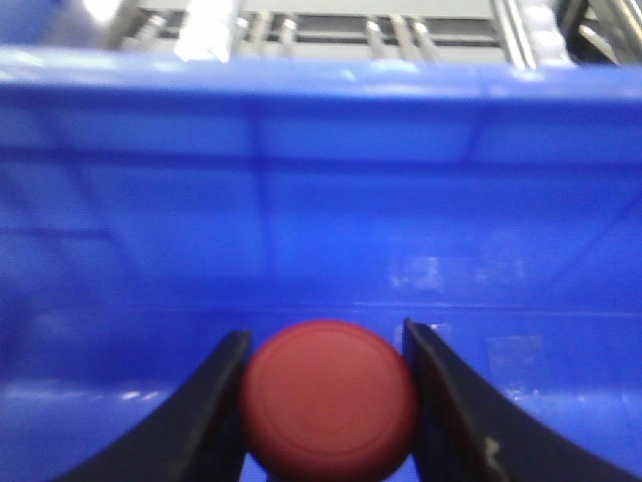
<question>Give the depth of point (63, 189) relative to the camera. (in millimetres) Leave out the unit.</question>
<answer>184</answer>
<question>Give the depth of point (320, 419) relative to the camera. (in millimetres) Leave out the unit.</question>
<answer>91</answer>
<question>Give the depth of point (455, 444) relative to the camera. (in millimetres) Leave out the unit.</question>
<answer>77</answer>
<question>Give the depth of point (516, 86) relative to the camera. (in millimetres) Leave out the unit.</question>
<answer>149</answer>
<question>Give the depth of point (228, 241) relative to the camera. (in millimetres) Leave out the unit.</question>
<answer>213</answer>
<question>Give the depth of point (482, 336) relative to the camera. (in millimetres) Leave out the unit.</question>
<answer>270</answer>
